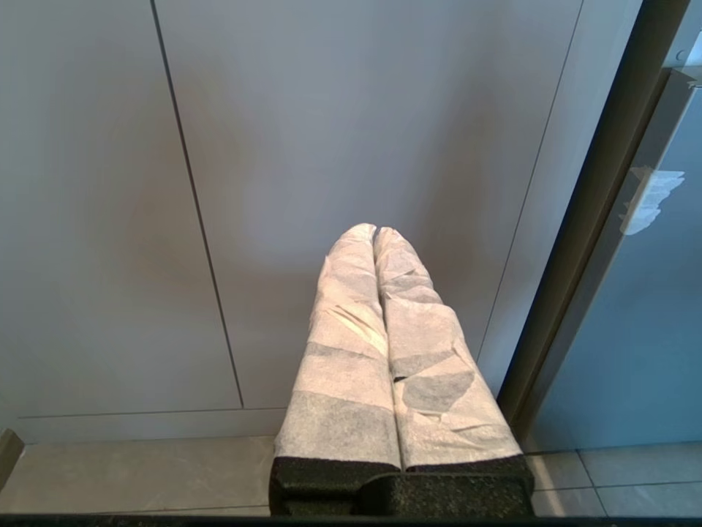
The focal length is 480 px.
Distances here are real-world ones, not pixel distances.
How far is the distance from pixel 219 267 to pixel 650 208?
0.589 m

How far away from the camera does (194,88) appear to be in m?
0.536

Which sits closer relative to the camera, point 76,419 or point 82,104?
point 82,104

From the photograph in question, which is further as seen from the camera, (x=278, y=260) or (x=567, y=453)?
(x=567, y=453)

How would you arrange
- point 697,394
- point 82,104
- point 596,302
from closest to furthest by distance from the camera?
point 82,104 → point 596,302 → point 697,394

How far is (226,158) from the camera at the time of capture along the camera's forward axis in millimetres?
598

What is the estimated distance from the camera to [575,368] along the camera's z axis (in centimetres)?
82.4

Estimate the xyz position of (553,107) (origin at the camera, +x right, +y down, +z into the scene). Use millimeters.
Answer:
(251, -195, 603)

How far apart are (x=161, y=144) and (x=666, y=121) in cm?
59.3

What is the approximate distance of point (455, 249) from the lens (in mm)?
741

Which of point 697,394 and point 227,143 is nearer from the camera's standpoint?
point 227,143

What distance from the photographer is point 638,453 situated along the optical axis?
103.5 centimetres

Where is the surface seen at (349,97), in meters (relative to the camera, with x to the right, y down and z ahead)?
(-0.002, -0.197, 0.565)

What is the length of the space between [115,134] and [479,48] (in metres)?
0.436

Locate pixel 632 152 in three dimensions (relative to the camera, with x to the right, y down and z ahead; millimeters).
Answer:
(355, -141, 615)

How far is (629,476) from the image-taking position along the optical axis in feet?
3.278

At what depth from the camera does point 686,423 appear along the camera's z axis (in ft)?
3.225

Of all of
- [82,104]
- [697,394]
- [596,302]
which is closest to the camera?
[82,104]

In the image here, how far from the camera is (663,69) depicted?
565 mm

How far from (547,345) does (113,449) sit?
0.901 meters

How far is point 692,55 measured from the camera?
0.561 meters

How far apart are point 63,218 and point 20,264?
4.61 inches

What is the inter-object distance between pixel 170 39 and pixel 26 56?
156 millimetres
